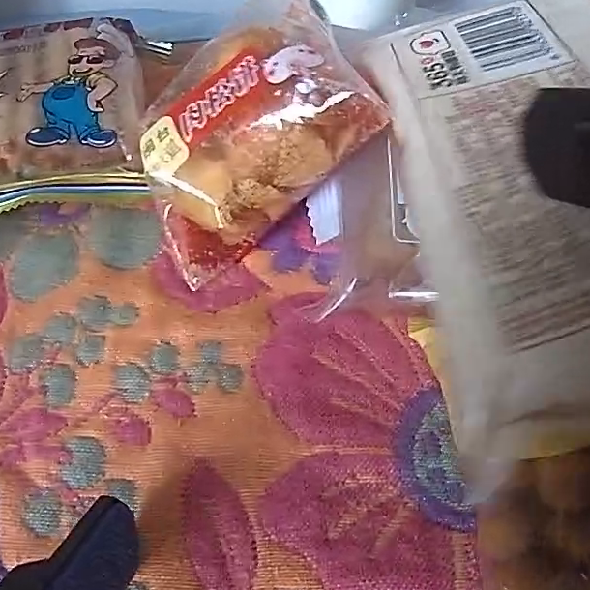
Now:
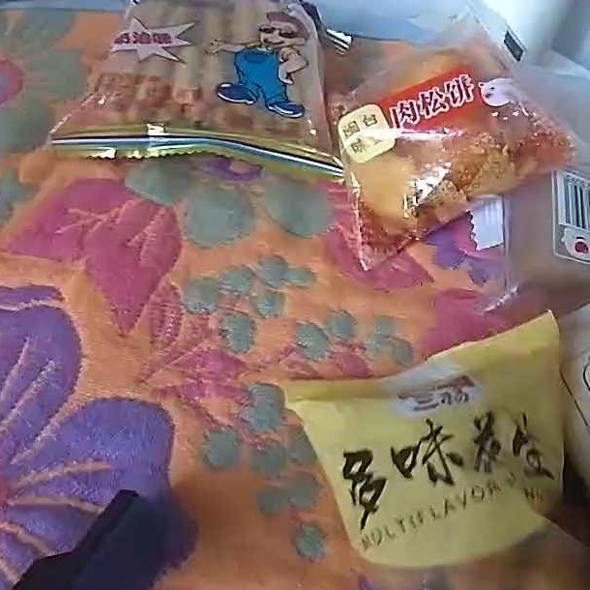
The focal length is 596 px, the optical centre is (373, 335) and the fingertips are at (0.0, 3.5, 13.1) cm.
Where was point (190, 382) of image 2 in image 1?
[12, 448]
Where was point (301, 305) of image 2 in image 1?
[121, 345]
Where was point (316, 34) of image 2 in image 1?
[132, 49]
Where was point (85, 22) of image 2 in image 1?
out of view
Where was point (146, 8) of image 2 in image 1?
out of view
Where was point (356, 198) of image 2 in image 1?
[178, 216]
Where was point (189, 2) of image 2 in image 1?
[3, 50]
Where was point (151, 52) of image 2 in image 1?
out of view
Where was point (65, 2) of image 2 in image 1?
out of view
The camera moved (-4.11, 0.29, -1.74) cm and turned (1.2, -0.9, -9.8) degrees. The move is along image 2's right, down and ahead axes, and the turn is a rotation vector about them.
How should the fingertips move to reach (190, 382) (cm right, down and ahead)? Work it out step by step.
In image 1: (12, 448)
Lens distortion: too large to triangulate
Depth ≈ 13.5 cm
Right of the camera ≈ -4.3 cm
Down from the camera ≈ 1.1 cm
From the fingertips = (right, down, depth) - fingertips = (-4.3, 1.1, 13.5) - (0.0, 3.5, 13.1) = (-4.3, -2.4, 0.4) cm
Would closing now pinch that exact spot? no
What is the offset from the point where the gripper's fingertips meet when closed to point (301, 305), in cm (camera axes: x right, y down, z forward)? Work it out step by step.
In image 1: (121, 345)
Lens distortion: too large to triangulate
Depth ≈ 15.8 cm
Right of the camera = (x - centre x) · depth / focal length = (301 - 373) · 15.8 / 596 = -1.9 cm
Down from the camera = (y - centre y) · depth / focal length = (305 - 335) · 15.8 / 596 = -0.8 cm
From the fingertips = (right, down, depth) - fingertips = (-1.9, -0.8, 15.8) - (0.0, 3.5, 13.1) = (-1.9, -4.3, 2.7) cm
Would closing now pinch that exact spot? no
